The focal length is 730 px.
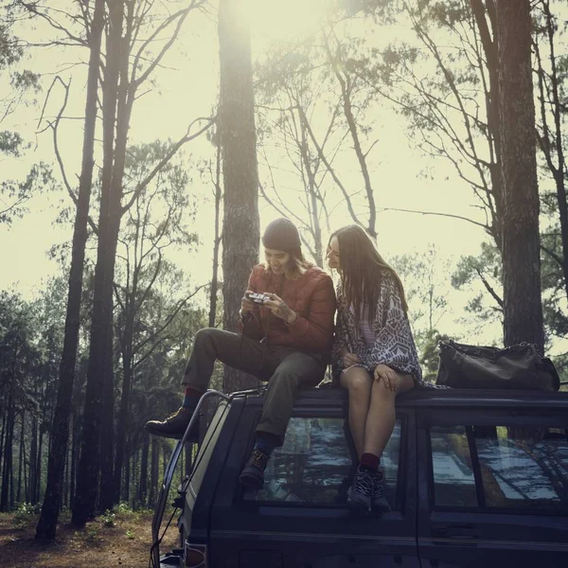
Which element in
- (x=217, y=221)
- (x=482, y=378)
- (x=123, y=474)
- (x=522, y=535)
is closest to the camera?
(x=522, y=535)

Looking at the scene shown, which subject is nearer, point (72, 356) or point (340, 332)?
point (340, 332)

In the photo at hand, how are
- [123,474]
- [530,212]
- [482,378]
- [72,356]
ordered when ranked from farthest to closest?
[123,474], [72,356], [530,212], [482,378]

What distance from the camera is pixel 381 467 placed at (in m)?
3.55

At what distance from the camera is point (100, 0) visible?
1416cm

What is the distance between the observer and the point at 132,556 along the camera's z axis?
11.5 m

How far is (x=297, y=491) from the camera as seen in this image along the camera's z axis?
3477mm

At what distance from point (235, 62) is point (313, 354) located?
19.0 ft

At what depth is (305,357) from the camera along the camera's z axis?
4.31 meters

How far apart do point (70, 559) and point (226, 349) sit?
7857mm

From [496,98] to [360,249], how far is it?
9.40 metres

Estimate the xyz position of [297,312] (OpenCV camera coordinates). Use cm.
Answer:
(9, 18, 469)

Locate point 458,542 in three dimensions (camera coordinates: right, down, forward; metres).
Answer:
(0.79, 1.17, 3.31)

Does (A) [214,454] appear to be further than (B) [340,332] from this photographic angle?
No

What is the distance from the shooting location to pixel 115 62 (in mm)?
15711

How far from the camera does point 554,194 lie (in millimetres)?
21078

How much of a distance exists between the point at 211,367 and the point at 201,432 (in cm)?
99

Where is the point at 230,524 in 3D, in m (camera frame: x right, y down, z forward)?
(-0.25, 1.11, 3.38)

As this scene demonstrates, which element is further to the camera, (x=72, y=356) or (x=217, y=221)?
(x=217, y=221)

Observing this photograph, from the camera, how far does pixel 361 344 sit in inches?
175

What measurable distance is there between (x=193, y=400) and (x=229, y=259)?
13.8 ft

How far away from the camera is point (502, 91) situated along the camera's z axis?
9.05 meters

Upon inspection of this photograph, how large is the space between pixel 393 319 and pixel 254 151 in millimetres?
5134
